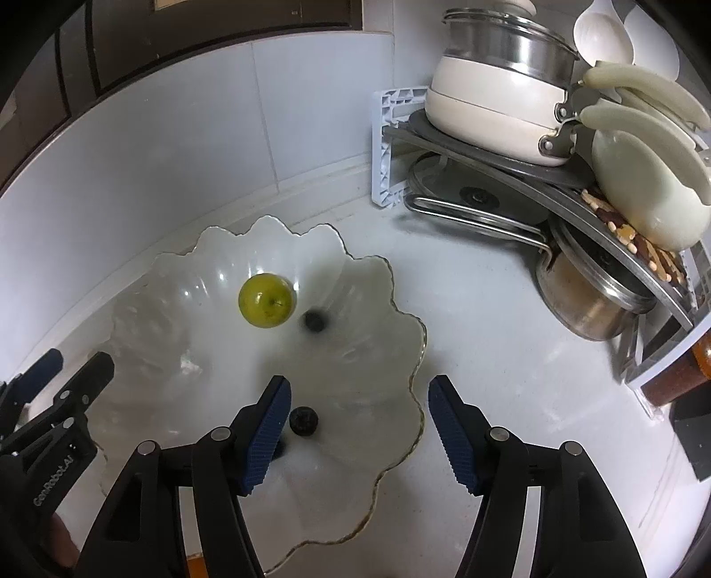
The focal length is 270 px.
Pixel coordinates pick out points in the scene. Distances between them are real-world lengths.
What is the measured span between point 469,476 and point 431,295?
0.225m

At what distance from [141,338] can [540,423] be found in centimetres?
38.0

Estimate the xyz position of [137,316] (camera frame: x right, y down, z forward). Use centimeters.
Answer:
(-21.7, 1.1, 20.3)

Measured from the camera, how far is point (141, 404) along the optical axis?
17.8 centimetres

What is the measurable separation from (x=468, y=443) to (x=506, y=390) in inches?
6.84

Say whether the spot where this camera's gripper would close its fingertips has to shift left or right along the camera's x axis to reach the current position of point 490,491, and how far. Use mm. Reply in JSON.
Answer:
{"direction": "right", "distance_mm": 31}

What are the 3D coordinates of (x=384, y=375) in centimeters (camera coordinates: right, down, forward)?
(1.7, 4.8, 18.3)

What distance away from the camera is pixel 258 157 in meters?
0.268

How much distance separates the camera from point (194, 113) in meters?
0.185

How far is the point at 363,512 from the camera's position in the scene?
10.8cm

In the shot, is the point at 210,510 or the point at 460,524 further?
the point at 460,524

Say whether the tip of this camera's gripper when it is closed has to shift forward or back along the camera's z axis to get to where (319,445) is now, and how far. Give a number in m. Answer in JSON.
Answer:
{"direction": "forward", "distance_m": 0.050}

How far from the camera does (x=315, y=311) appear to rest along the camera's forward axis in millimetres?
242

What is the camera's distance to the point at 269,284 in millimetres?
219

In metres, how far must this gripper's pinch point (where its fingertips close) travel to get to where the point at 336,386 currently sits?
0.085

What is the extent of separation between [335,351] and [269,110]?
26.3cm

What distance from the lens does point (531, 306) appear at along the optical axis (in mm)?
263

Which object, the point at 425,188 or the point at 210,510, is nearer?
the point at 210,510

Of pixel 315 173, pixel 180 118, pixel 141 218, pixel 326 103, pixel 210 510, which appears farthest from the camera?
pixel 315 173

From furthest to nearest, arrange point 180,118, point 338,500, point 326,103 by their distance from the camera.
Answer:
point 326,103 → point 180,118 → point 338,500

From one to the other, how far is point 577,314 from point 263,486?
0.331 m

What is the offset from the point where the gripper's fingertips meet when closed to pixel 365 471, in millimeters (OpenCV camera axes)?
(3, 60, 8)

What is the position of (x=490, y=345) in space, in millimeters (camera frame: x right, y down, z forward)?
(124, 38, 237)

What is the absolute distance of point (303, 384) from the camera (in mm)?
213

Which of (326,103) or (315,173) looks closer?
(326,103)

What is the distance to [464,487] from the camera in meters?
0.164

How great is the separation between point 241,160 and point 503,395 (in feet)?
1.176
